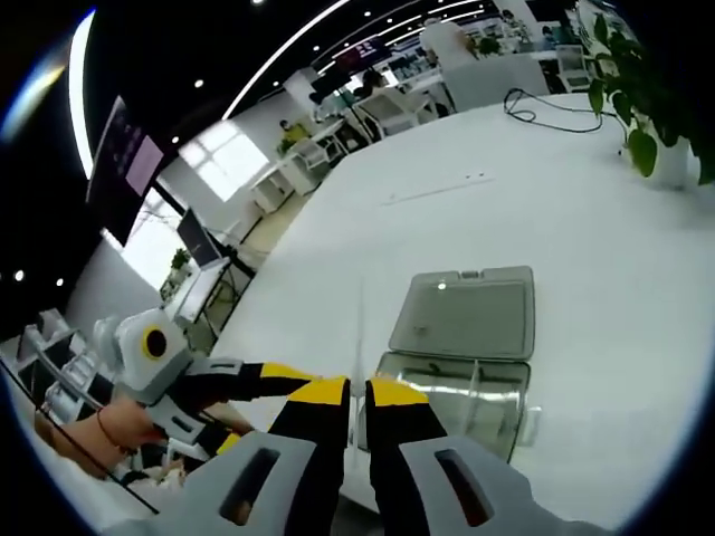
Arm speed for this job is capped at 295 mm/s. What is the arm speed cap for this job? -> 295 mm/s
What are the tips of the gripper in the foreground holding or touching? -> The yellow tips seem to be closed on or around a thin, pale strip, though it is hard to make out.
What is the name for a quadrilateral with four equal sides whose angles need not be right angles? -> It is called a rhombus.
Pixel column 379, row 169 closer than pixel column 342, row 223? True or false? -> False.
Answer this for the image: the spot at column 460, row 355 closer to the camera than pixel column 396, row 83? True or false? -> True.
How far from the camera would you say the spot at column 360, row 324 is? -> About 37.2 cm.
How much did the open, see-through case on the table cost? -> Can't tell from the photo
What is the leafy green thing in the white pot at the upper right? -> A potted plant
